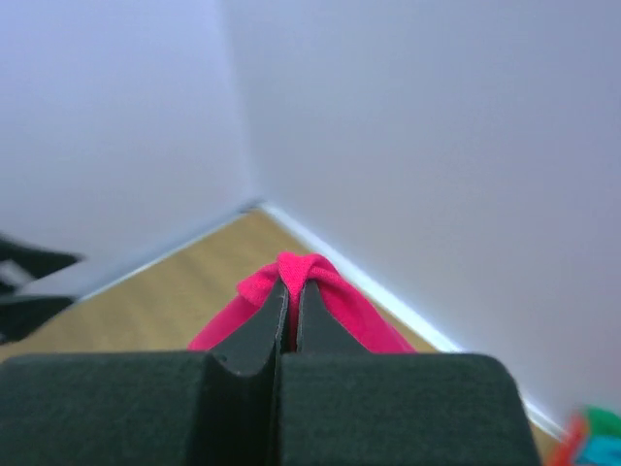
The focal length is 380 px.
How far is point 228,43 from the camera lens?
2.780ft

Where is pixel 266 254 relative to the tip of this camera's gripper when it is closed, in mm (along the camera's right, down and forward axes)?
(-112, 30, 817)

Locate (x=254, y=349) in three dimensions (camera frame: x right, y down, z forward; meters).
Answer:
(-0.012, 0.024, 0.080)

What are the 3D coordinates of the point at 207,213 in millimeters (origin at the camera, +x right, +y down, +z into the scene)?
(-301, -62, 1081)

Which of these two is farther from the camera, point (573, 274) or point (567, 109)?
point (573, 274)

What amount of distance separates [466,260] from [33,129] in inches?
32.21

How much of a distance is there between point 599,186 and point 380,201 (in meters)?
0.351

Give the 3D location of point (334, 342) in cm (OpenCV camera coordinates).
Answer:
(0.5, 2.4, 8.4)

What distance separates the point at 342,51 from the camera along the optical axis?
60.3 cm

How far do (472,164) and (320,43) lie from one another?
0.321 metres

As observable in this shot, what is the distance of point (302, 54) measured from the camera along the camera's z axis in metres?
0.679

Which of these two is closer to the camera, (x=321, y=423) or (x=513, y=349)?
(x=321, y=423)

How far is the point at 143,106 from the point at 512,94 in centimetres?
72.5

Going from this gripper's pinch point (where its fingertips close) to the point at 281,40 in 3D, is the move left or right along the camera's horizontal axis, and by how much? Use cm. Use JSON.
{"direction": "left", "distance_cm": 5.2}

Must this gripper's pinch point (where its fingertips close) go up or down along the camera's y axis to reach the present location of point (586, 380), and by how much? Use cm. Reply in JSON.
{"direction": "down", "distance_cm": 19.1}

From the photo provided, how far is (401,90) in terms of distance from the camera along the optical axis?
21.77 inches

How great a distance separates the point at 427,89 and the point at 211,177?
2.203 feet

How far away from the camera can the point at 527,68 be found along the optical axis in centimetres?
41.0

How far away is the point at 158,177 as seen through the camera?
927mm

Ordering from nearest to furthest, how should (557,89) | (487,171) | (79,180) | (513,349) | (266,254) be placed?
1. (557,89)
2. (487,171)
3. (513,349)
4. (79,180)
5. (266,254)

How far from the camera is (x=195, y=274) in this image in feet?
3.052

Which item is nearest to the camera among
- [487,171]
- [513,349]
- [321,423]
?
[321,423]

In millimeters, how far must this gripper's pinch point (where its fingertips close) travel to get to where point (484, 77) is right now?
422

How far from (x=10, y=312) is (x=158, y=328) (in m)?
0.381

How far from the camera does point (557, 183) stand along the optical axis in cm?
44.5

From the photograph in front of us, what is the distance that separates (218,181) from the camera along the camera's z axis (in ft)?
3.460

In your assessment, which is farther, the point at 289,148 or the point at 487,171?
the point at 289,148
